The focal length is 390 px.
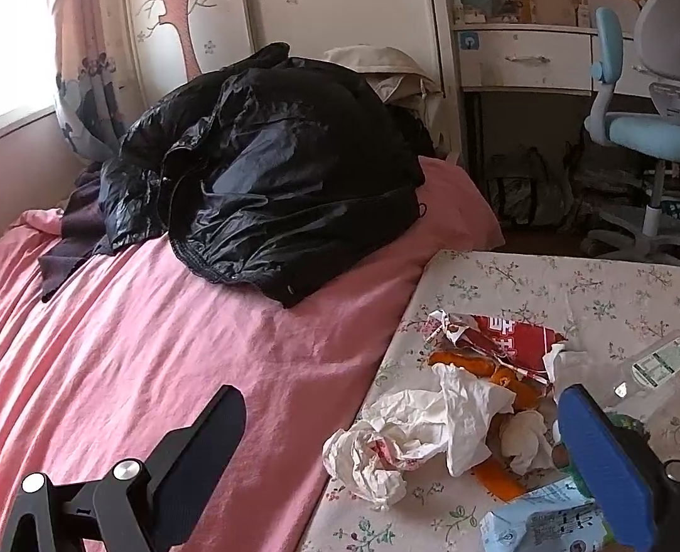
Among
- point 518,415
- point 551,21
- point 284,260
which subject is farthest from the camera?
point 551,21

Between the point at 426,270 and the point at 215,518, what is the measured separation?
0.39m

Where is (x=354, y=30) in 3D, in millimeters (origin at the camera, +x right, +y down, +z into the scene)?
(17, -764, 1033)

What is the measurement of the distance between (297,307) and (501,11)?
4.361 ft

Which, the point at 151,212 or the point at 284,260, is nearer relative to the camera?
the point at 284,260

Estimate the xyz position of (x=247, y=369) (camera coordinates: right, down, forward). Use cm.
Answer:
(-8.8, 8.6, 34.6)

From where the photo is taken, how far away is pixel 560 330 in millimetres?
365

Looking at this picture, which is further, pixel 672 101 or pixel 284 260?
pixel 672 101

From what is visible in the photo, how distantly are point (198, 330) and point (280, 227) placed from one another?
16.9 cm

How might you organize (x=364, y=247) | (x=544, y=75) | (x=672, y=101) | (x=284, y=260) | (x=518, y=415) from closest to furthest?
(x=518, y=415) → (x=284, y=260) → (x=364, y=247) → (x=672, y=101) → (x=544, y=75)

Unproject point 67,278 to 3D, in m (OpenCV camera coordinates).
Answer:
(-0.577, 0.004, 0.664)

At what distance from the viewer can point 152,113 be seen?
2.298 ft

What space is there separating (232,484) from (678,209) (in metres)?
1.61

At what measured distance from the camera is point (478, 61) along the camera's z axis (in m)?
0.99

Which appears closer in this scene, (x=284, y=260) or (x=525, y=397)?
(x=525, y=397)

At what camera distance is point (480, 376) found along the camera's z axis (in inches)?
12.68

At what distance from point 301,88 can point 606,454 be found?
24.83 inches

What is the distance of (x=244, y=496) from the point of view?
25.6 centimetres

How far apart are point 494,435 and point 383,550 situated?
5.00 inches

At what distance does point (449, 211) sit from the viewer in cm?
65.2

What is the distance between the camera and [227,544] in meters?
0.22

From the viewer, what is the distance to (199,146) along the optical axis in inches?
25.75

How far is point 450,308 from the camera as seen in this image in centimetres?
43.3
